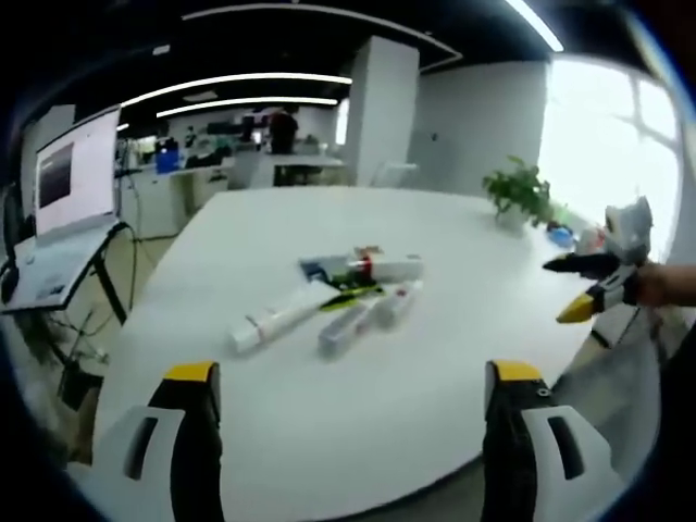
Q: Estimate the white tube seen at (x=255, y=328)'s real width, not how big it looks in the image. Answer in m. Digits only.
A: 0.038
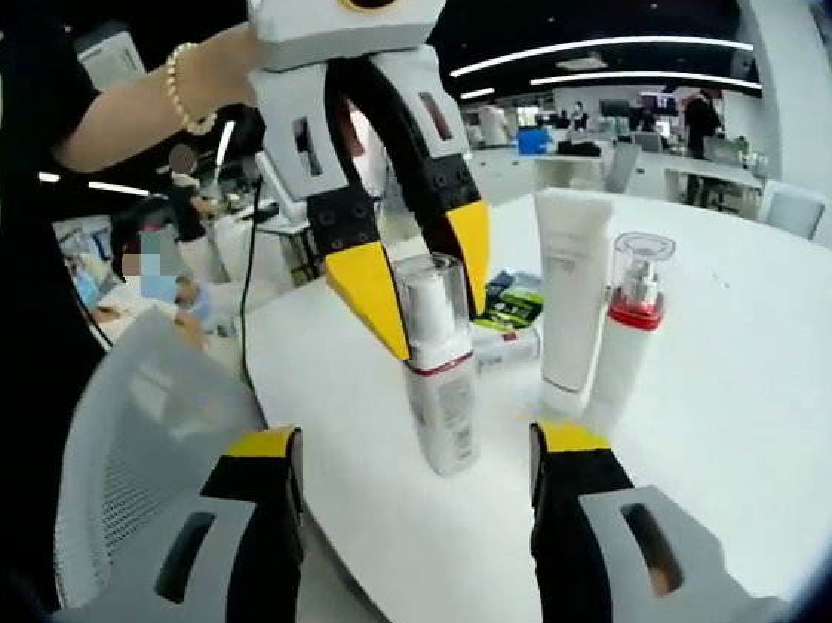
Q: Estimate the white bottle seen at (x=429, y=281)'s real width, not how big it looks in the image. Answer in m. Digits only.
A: 0.030
